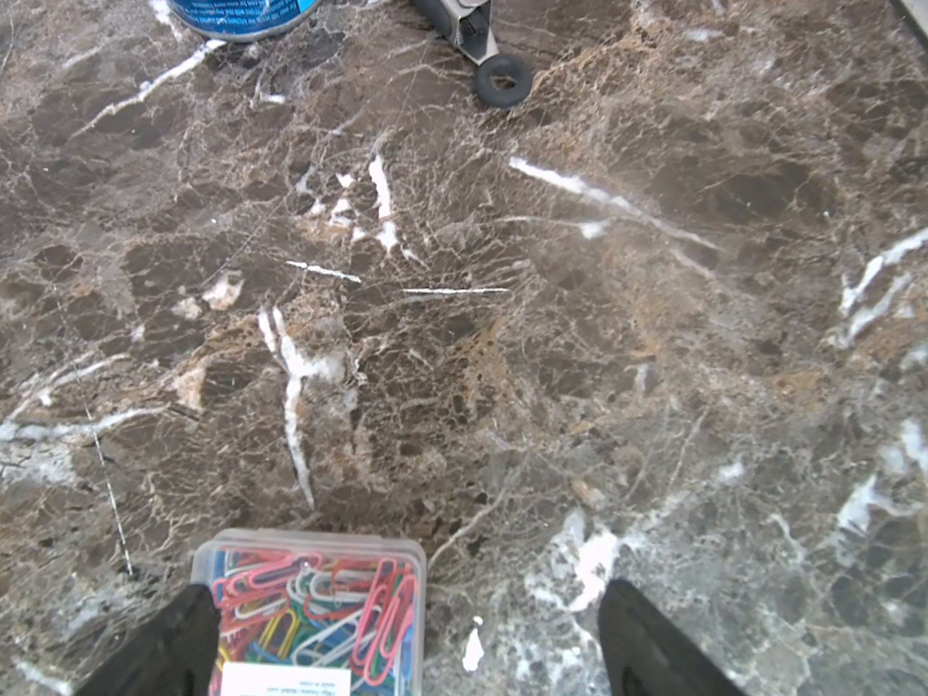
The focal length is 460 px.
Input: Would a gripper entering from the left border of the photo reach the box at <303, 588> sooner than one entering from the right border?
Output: Yes.
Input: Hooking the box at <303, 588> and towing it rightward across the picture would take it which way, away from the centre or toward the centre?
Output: Toward the centre.
